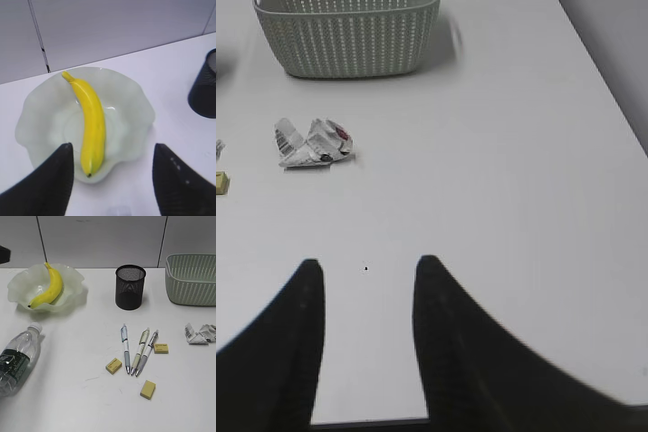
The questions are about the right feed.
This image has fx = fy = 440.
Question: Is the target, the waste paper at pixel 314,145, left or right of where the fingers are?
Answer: left

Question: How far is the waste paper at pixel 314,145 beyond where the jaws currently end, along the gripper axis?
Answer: 32.0 cm

